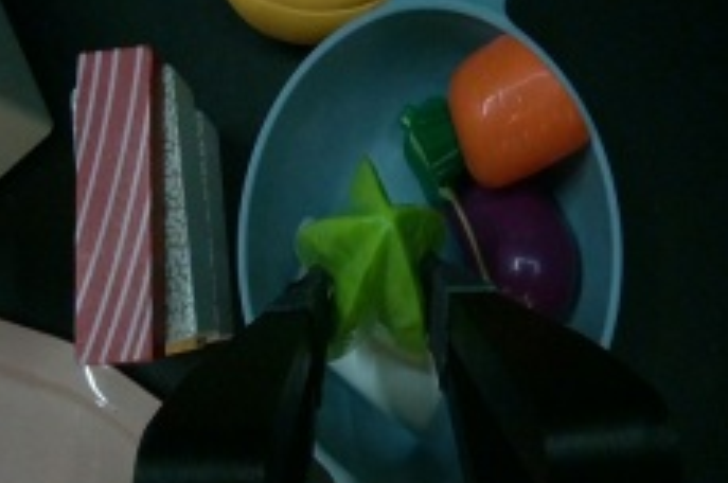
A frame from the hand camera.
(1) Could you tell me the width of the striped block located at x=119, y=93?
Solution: 2.8 cm.
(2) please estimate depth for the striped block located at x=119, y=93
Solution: 17.2 cm.
